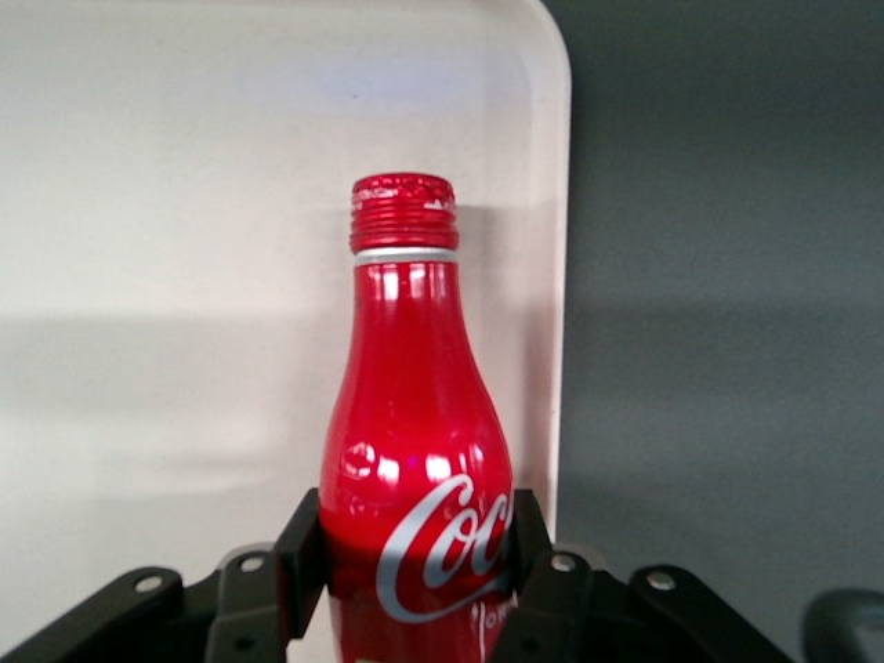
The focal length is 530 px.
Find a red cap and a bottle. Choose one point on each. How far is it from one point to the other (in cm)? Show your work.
Red cap: pixel (401, 207), depth: about 12.9 cm
Bottle: pixel (416, 484), depth: about 12.2 cm
Offset across the image: about 6.5 cm
Depth offset = 12.9 - 12.2 = 0.7 cm
Straight-line distance = sqrt(offset across the image^2 + depth offset^2) = sqrt(6.5^2 + 0.7^2) = 6.5 cm
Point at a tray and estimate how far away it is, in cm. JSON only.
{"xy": [188, 141], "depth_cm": 16.3}
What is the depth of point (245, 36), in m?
0.161
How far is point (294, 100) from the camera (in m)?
0.164
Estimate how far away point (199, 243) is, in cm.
16.6
